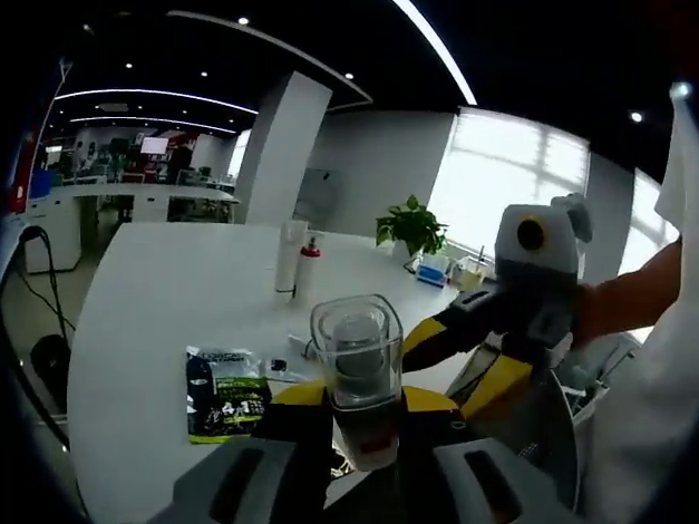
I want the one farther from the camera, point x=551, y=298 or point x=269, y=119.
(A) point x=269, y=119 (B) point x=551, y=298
(A)
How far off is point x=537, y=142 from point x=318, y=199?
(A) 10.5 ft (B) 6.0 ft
(A)
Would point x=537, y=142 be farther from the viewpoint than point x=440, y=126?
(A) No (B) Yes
(A)
